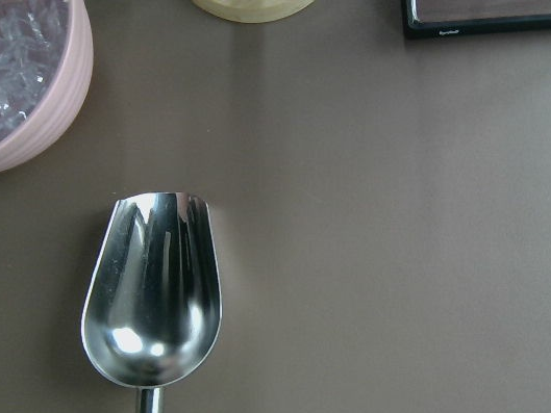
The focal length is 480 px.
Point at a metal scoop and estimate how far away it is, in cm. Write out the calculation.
Location: (153, 307)
Endpoints: (81, 325), (205, 358)
Apparent span = √((205 - 81)² + (358 - 325)²) = 128 px
Real span ≈ 9.1 cm
Distance from the camera = focal length × real span / apparent span = 480 × 9.1 / 128 = 34.1 cm
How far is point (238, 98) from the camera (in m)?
0.39
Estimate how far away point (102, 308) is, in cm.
34.8
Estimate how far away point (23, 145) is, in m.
0.31
